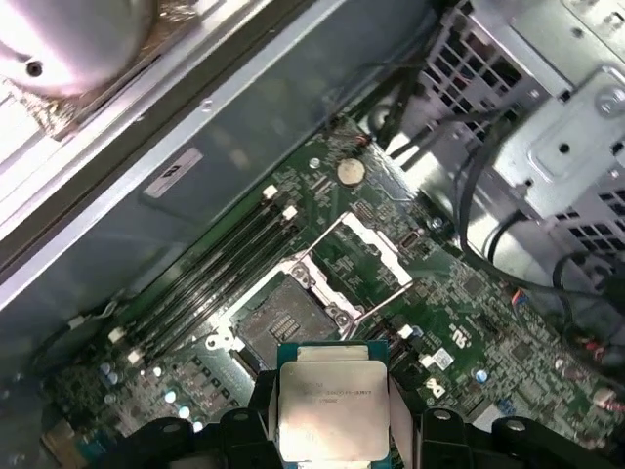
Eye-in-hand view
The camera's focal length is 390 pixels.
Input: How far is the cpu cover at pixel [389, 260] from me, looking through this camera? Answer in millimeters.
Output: 284
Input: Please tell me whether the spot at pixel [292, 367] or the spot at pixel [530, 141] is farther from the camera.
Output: spot at pixel [530, 141]
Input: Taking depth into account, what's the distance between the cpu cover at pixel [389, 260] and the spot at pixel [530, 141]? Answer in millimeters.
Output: 119
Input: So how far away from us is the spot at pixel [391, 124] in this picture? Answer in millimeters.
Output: 302
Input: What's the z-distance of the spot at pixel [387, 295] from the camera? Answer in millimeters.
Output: 284
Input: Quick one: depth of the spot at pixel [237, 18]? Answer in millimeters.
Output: 325
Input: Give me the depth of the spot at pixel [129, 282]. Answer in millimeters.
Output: 264
